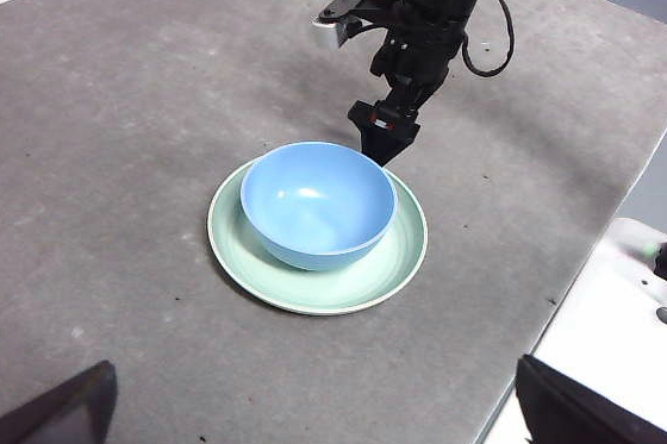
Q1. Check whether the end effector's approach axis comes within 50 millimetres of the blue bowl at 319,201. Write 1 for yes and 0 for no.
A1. 0

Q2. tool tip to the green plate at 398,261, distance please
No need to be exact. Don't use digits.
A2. three hundred seventy-two millimetres

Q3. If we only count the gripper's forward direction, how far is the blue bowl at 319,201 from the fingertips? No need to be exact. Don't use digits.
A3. four hundred five millimetres

